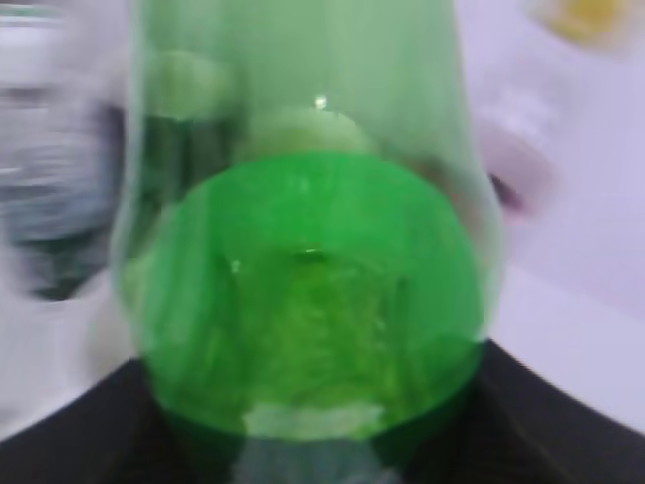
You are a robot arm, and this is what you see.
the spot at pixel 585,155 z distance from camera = 12.6 inches.
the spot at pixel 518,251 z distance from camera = 15.2 inches.
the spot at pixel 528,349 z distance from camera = 13.6 inches.
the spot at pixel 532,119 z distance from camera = 12.5 inches.
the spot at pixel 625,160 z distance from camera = 12.3 inches.
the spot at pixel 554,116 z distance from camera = 12.2 inches.
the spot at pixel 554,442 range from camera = 2.5 inches.
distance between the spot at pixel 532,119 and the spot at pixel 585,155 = 1.6 inches.
